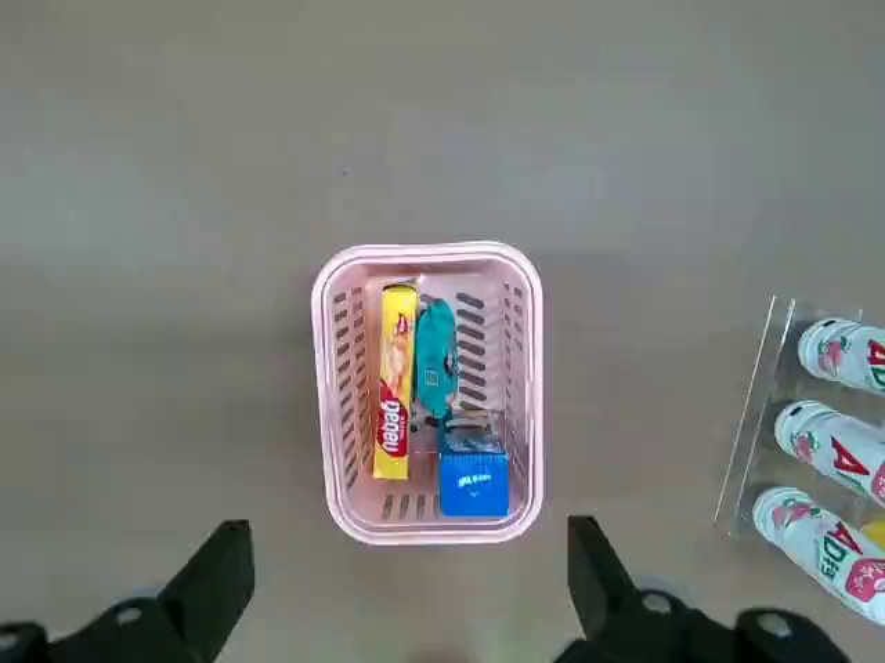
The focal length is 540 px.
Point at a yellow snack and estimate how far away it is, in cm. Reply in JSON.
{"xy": [397, 297], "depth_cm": 51.5}
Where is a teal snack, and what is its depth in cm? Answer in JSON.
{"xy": [434, 334], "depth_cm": 56.6}
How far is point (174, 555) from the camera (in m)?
0.668
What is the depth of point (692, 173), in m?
0.580
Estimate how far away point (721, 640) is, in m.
0.093
